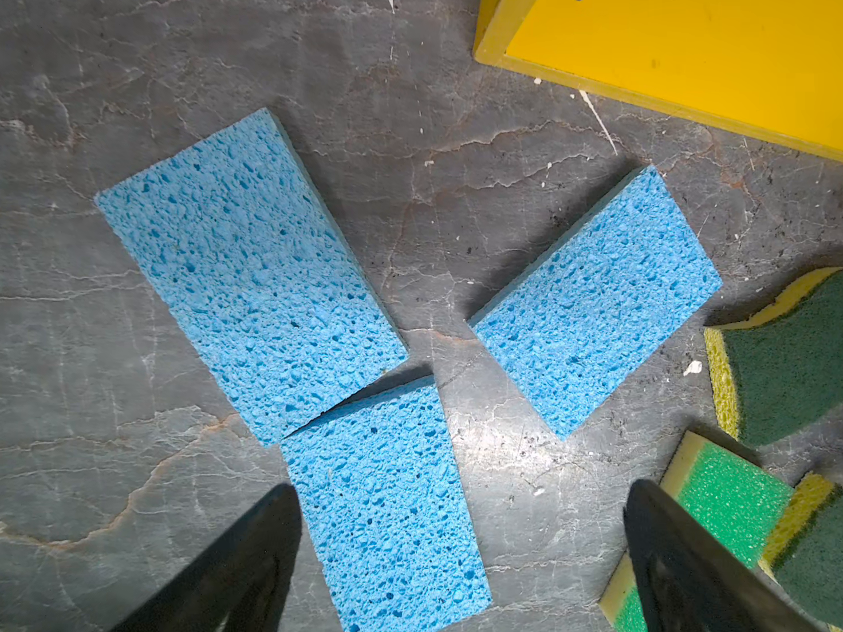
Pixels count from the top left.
Operator: How far must I push the gripper forward so the fingertips line up with the green-topped sponge at [799, 358]?
Robot: 11.3 cm
Operator: For alignment with the green-topped sponge at [799, 358], what lateral step should the arm take?
Robot: 18.7 cm right
Operator: how far is the pitted light-blue sponge at [223, 224] in front of gripper along the direction its pointing
Robot: 9.4 cm
Operator: Relative to my fingertips, how far to the side is the pitted light-blue sponge at [223, 224]?
Robot: 10.1 cm left
Operator: Point the gripper at the pitted light-blue sponge at [223, 224]: going by the camera picture, up or down?
Robot: up
